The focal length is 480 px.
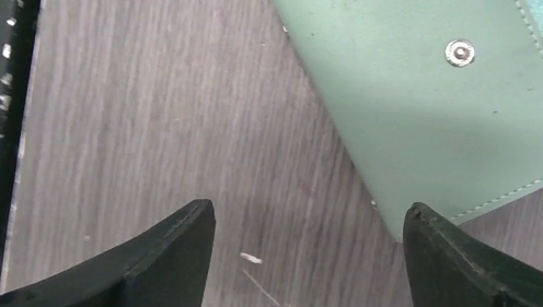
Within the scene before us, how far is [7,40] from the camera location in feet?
0.624

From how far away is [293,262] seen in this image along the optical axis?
0.188m

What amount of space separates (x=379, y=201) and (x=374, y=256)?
0.092 ft

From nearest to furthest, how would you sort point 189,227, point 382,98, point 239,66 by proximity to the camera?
1. point 189,227
2. point 382,98
3. point 239,66

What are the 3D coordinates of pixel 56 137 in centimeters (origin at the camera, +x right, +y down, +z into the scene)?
(-8.3, -0.6, 19.1)

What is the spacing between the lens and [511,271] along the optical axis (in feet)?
0.281

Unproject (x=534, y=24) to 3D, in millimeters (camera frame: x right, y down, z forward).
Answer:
(85, -42, 146)

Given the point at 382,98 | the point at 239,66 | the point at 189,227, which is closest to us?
the point at 189,227

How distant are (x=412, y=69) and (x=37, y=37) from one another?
0.141 meters

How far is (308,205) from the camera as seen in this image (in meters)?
0.186

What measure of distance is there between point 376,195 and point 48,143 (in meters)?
0.128

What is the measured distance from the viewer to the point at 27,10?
0.190 m

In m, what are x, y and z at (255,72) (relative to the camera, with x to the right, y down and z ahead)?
(-0.006, -0.031, 0.184)

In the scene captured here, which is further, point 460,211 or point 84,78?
point 84,78

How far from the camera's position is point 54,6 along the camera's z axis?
188 millimetres

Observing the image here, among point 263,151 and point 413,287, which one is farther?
point 263,151

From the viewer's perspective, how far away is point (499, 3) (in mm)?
146

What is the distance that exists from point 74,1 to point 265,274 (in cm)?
12.9

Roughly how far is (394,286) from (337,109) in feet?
0.249

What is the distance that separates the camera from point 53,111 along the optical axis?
0.191 metres

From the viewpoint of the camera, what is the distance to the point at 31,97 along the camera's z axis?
19.1 cm
